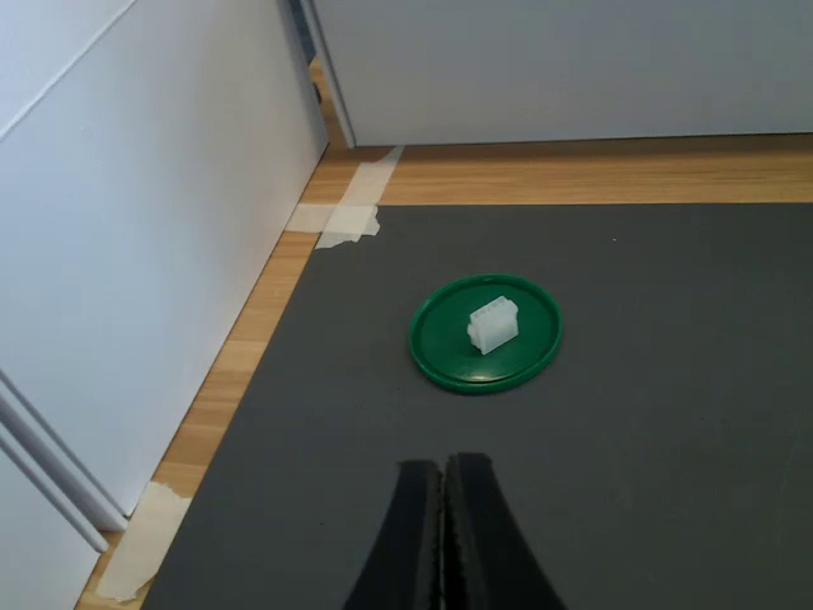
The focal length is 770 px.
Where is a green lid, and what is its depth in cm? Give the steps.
Pixel: (438, 351)
Edge pixels: (409, 334), (562, 334)
Size in pixels = 562 - 409 = 153 px
Real size: about 8.6 cm
Depth = focal length * real size / size in pixels = 770 * 8.6 / 153 = 43.3 cm
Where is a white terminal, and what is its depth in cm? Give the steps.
Pixel: (493, 324)
Edge pixels: (470, 338), (517, 311)
Size in pixels = sqrt((517 - 470)^2 + (338 - 311)^2) = 54 px
Real size: about 3.1 cm
Depth = focal length * real size / size in pixels = 770 * 3.1 / 54 = 44.2 cm
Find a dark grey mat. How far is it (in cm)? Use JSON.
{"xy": [661, 420], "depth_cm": 38.4}
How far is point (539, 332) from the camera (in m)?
0.431
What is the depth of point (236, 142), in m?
0.499
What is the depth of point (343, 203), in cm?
55.9
